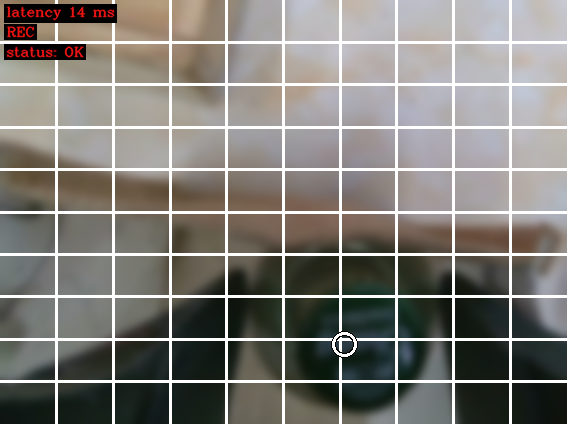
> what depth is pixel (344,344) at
3.7 inches
